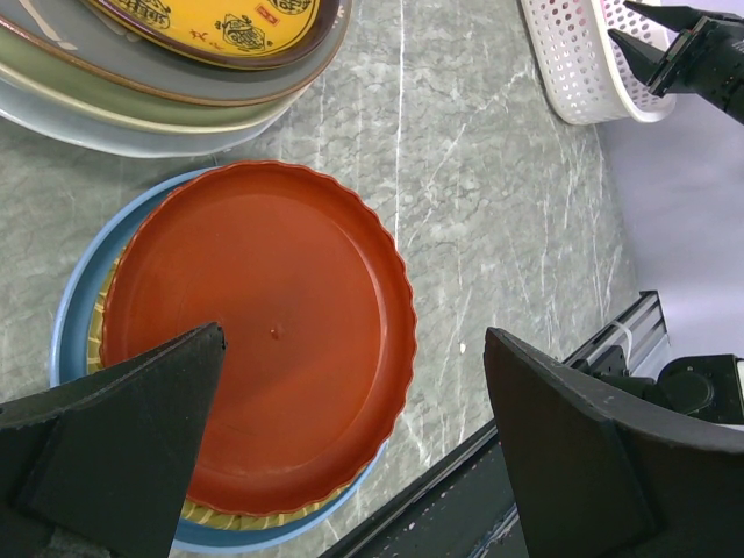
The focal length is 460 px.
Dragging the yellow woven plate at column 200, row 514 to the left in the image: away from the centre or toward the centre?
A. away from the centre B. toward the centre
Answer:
A
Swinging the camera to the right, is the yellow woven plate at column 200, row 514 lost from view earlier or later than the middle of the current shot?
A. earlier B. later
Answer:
A
